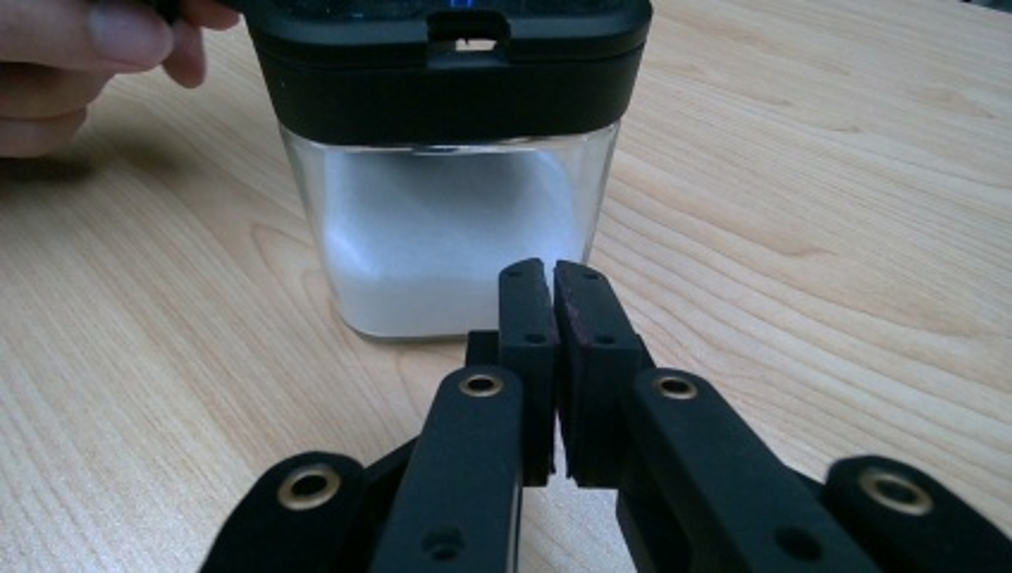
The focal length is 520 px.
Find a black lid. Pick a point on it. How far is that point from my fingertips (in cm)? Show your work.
Where the fingertips would meet: at (546, 316), depth ≈ 11.2 cm
Black lid: at (395, 72), depth ≈ 8.2 cm
Forward = object depth − fingertip depth = 8.2 − 11.2 = -3.0 cm
Right of the fingertips ≈ -2.6 cm
Down from the fingertips ≈ -4.1 cm
Straight-line distance = √(forward² + right² + down²) = √((-3.0)² + (-2.6)² + (-4.1)²) = 5.7 cm
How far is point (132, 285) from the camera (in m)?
0.157
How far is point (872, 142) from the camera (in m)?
0.231
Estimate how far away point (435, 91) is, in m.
0.086
